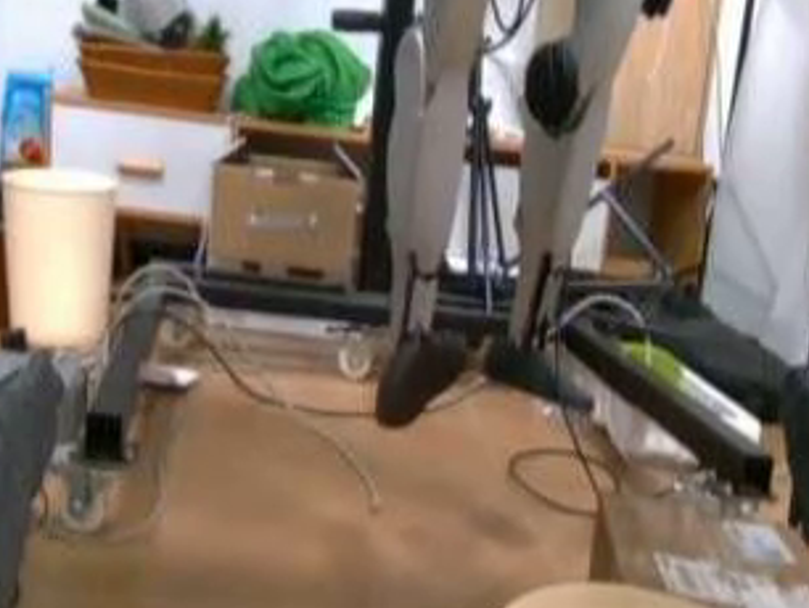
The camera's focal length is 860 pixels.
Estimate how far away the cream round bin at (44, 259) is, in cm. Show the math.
Physical size ≈ 21.0 cm
Endpoints: (9, 259), (109, 259)
Apparent size = 109 − 9 = 100 px
Depth = focal length × physical size / apparent size = 860 × 21.0 / 100 = 180.6 cm
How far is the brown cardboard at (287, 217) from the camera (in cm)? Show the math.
Physical size ≈ 35.5 cm
Endpoints: (216, 210), (358, 225)
Apparent size = √((358 − 216)² + (225 − 210)²) = 143 px
Depth = focal length × physical size / apparent size = 860 × 35.5 / 143 = 213.5 cm
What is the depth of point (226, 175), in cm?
210.3
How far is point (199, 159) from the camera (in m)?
2.283
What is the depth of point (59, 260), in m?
1.824
